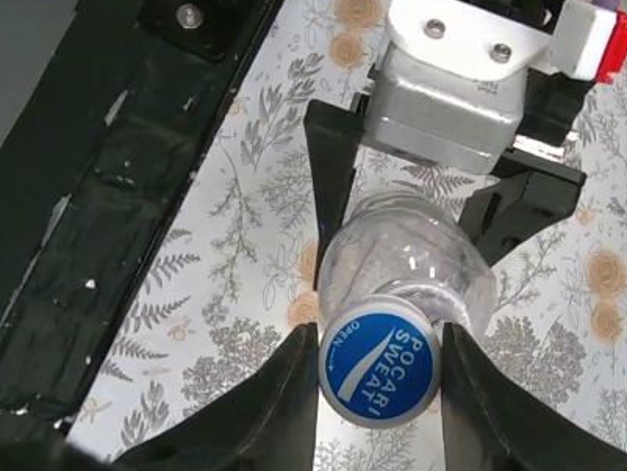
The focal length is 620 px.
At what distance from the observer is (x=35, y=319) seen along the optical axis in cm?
43.9

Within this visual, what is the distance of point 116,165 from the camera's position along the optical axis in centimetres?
46.5

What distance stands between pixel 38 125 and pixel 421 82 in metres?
0.372

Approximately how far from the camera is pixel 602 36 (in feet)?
0.509

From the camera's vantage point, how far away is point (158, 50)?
0.487m

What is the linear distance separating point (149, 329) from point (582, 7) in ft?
1.192

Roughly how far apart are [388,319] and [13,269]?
1.234ft

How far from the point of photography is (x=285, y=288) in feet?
1.510

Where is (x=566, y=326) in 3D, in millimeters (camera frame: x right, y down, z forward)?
(207, 74, 480)

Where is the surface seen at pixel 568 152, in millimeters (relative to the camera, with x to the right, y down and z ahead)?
(220, -72, 512)

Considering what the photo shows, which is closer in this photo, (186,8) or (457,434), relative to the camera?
(457,434)

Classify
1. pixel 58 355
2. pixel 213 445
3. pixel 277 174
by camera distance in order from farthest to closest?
1. pixel 277 174
2. pixel 58 355
3. pixel 213 445

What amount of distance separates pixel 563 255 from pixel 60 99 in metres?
0.406

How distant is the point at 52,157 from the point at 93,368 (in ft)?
0.497

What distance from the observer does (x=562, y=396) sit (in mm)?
468

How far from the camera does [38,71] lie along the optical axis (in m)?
0.472

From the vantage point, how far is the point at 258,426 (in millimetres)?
86

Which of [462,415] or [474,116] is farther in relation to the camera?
[474,116]

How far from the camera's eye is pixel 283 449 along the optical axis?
76mm

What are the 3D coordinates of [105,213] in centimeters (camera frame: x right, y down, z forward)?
(-14.6, -1.5, 45.8)

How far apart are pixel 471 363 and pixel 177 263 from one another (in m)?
0.366

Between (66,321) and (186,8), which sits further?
(186,8)

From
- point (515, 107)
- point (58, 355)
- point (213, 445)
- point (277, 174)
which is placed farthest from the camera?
point (277, 174)
